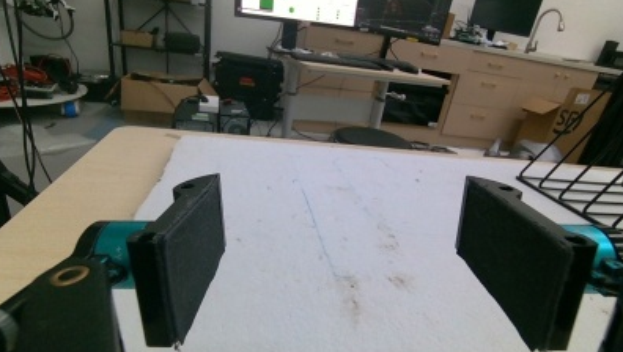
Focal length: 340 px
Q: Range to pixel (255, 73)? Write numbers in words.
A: Two hundred seventy-seven centimetres
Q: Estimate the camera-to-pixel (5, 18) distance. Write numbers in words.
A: One hundred ninety-nine centimetres
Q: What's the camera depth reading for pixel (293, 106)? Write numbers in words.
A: One hundred ninety-three centimetres
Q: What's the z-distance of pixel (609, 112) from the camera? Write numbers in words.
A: One hundred twenty-seven centimetres
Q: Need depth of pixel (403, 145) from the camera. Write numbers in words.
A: One hundred thirty-six centimetres
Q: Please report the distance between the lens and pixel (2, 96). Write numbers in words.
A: Two hundred three centimetres
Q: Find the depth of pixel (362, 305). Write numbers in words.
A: Twenty centimetres
